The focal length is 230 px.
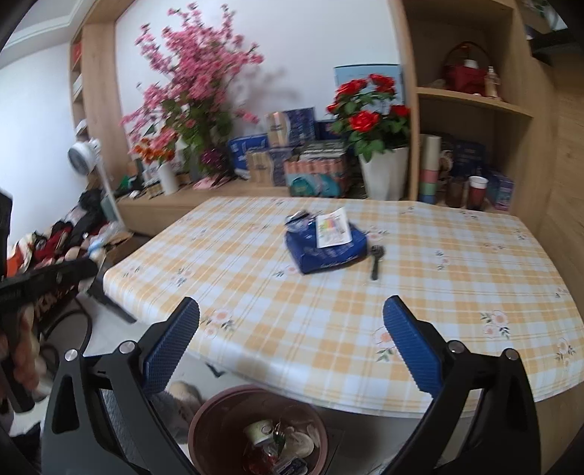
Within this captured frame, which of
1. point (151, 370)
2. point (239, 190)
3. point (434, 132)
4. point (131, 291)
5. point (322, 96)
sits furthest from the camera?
point (239, 190)

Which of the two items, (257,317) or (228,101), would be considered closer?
(257,317)

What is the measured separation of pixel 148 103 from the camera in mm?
875

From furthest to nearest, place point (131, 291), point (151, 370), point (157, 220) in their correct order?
1. point (157, 220)
2. point (131, 291)
3. point (151, 370)

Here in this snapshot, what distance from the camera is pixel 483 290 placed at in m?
0.308

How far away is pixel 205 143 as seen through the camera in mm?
1120

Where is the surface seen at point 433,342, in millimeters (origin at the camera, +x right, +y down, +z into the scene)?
(54, 40, 69)

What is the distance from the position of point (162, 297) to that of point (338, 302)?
35.4cm

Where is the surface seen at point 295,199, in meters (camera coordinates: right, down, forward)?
(0.012, -0.128, 0.772)

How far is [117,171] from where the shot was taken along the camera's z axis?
61.42 inches

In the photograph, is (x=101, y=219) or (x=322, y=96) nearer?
(x=322, y=96)

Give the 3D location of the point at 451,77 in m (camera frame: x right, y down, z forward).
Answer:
(0.580, -0.578, 0.528)

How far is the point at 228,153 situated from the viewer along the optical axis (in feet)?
3.785

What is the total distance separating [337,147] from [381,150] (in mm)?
291

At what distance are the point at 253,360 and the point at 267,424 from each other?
0.336 m

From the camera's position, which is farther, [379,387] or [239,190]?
[239,190]

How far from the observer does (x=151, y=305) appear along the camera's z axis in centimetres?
40.0

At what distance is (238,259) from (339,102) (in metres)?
0.534

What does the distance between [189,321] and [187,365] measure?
899 millimetres

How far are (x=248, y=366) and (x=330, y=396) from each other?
0.123m

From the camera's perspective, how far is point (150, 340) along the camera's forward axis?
0.234 feet

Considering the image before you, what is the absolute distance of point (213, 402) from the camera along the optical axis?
0.355 m

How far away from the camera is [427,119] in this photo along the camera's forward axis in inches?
29.24
